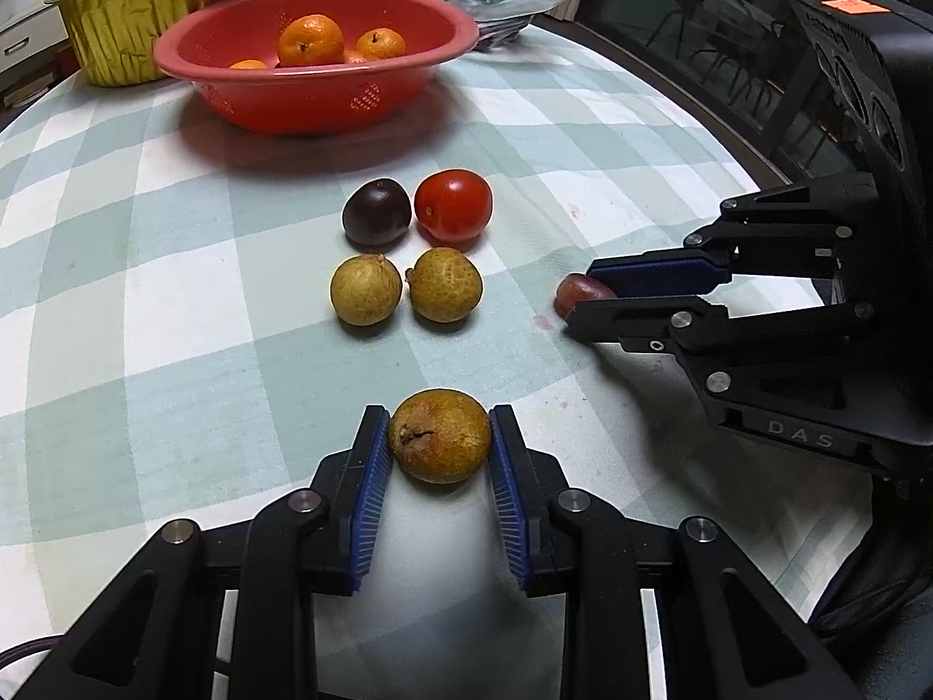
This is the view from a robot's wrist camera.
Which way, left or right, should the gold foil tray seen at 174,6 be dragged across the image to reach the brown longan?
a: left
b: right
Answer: b: right
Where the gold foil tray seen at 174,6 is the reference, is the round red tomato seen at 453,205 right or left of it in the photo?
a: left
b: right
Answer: b: right
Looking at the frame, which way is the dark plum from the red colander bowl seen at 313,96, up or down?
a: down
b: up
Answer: a: down
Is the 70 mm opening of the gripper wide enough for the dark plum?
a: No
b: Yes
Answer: b: Yes
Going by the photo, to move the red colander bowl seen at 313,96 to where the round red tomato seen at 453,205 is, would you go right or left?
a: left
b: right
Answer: b: right
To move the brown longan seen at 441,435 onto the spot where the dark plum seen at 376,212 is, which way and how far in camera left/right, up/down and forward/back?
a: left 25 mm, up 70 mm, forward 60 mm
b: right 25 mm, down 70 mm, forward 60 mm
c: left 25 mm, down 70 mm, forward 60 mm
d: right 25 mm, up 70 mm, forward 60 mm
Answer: a: left 25 mm, up 70 mm, forward 60 mm
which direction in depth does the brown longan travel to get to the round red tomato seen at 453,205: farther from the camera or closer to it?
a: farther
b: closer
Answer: a: farther
